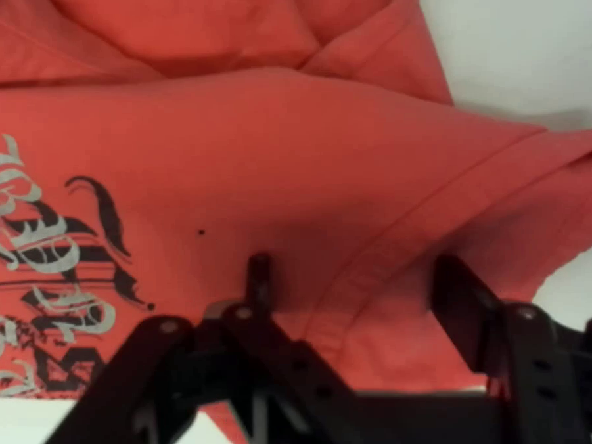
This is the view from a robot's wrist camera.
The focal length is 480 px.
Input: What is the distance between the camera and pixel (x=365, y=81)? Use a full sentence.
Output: Looking through the camera, pixel (x=365, y=81) is about 0.158 meters away.
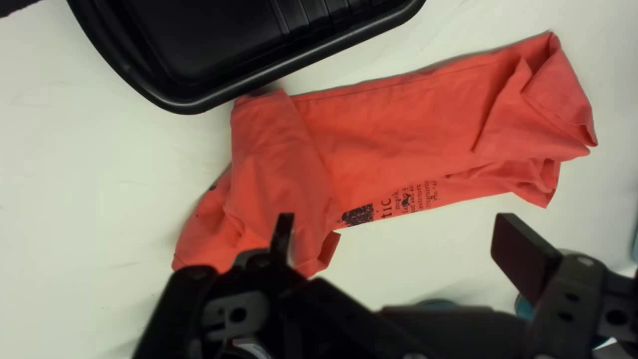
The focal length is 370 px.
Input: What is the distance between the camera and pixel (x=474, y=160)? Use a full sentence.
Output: Looking through the camera, pixel (x=474, y=160) is about 0.360 meters away.
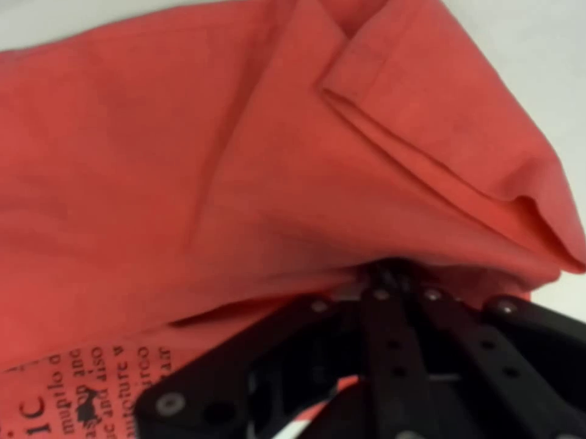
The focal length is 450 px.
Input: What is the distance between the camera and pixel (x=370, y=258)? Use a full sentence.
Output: Looking through the camera, pixel (x=370, y=258) is about 0.148 meters away.
